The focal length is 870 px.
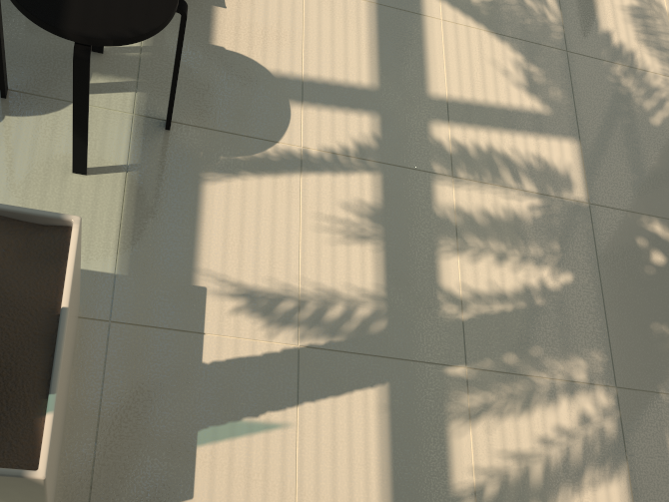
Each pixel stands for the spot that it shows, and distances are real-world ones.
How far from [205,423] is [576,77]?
3.25 m

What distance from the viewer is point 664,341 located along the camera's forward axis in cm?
454

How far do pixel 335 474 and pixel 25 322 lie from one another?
1.41m

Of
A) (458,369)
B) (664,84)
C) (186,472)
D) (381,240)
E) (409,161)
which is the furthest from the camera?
(664,84)

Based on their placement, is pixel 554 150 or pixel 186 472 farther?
pixel 554 150

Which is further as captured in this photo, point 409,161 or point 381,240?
point 409,161

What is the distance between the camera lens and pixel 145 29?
363 cm

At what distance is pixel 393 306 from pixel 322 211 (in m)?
0.60

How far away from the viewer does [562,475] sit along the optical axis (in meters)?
3.92

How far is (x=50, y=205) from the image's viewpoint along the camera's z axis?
3.99m

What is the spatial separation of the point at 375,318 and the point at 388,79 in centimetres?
152

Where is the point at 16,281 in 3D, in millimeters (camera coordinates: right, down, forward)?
(-1087, 111, 3055)

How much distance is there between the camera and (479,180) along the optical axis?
189 inches

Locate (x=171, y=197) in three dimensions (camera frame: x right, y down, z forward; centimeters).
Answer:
(-75, -24, 418)

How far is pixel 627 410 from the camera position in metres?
4.23

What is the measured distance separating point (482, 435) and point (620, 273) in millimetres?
1371

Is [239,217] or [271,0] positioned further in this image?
[271,0]

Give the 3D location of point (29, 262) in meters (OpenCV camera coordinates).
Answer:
(-1.07, 0.05, 3.14)

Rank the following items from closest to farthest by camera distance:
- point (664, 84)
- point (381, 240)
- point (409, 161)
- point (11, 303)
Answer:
point (11, 303), point (381, 240), point (409, 161), point (664, 84)

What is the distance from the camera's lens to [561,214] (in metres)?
4.83

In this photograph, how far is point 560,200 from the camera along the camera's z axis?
16.0 ft

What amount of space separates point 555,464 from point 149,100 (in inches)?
103

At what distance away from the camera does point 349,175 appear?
15.0 ft
